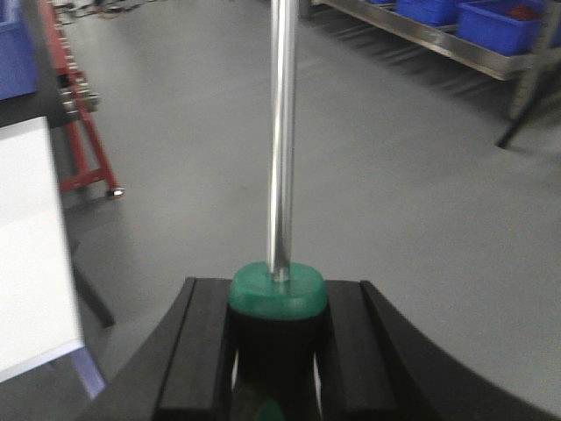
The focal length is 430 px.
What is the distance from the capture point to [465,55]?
214.7 cm

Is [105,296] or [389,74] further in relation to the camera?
[389,74]

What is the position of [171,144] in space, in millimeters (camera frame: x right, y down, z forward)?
(-575, -273, 2290)

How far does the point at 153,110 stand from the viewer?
257.3cm

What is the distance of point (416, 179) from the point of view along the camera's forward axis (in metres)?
1.945

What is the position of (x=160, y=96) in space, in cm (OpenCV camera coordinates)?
(-74.1, -62.1, 270.0)

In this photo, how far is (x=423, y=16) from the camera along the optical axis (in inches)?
92.94

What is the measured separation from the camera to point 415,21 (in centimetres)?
238.5

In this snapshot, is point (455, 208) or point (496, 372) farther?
point (455, 208)

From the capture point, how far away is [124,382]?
0.239 feet

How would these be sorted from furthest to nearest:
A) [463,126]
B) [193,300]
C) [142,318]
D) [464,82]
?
[464,82] > [463,126] > [142,318] > [193,300]

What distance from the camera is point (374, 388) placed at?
0.258ft

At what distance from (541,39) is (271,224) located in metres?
2.266

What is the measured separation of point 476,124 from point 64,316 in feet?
7.075

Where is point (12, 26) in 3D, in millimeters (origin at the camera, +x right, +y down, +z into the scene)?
(-582, -369, 950)

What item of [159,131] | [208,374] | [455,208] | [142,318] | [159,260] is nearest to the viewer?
[208,374]

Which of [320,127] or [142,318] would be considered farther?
[320,127]

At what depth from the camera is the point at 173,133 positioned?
2.361m

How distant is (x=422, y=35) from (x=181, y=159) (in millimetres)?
1439

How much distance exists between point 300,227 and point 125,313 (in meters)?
0.722

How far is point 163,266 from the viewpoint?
5.448 ft

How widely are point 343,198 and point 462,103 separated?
41.17 inches

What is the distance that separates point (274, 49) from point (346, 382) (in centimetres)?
6.8
